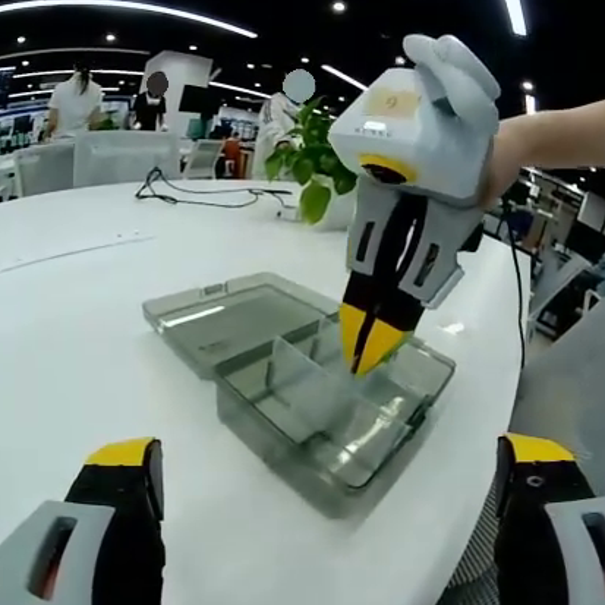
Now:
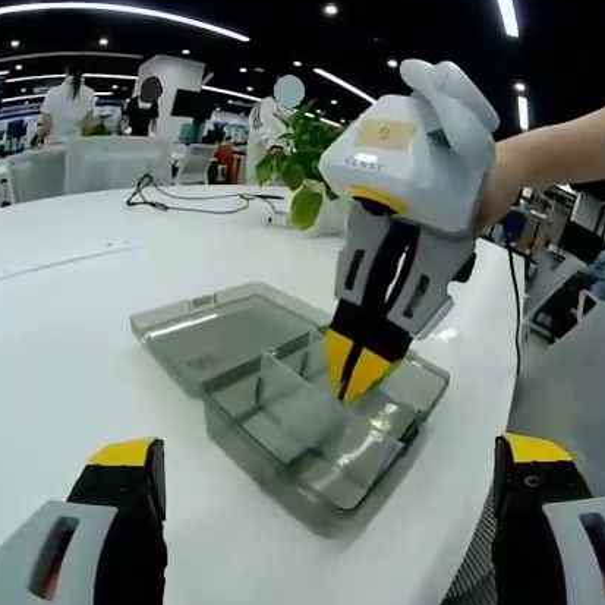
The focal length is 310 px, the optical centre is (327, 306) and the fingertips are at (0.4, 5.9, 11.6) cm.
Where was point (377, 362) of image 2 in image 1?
[389, 332]
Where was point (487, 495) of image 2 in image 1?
[489, 491]
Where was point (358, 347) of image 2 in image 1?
[370, 318]
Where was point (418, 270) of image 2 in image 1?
[427, 239]
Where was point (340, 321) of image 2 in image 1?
[352, 293]
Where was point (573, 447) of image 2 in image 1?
[576, 443]
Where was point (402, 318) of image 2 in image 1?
[413, 287]
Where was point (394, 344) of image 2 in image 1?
[406, 313]
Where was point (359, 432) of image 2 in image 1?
[368, 417]
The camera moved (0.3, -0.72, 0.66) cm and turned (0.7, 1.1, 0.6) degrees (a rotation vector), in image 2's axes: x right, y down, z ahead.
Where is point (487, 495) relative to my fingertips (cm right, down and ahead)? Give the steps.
In image 1: (489, 491)
Lens distortion: too large to triangulate
Depth ≈ 18.3 cm
Right of the camera ≈ 12.4 cm
Down from the camera ≈ 14.7 cm
Offset = (right, down, depth) - fingertips = (12.4, 14.7, 18.3) - (0.4, 5.9, 11.6) = (12.0, 8.8, 6.7) cm
If I closed now, would that point be between the fingertips? no
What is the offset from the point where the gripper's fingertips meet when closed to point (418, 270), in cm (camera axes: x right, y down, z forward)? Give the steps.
In image 1: (427, 239)
Lens distortion: too large to triangulate
Depth ≈ 16.8 cm
Right of the camera ≈ 5.1 cm
Down from the camera ≈ -2.0 cm
Offset = (right, down, depth) - fingertips = (5.1, -2.0, 16.8) - (0.4, 5.9, 11.6) = (4.7, -7.9, 5.2) cm
If I closed now, would that point be between the fingertips? no
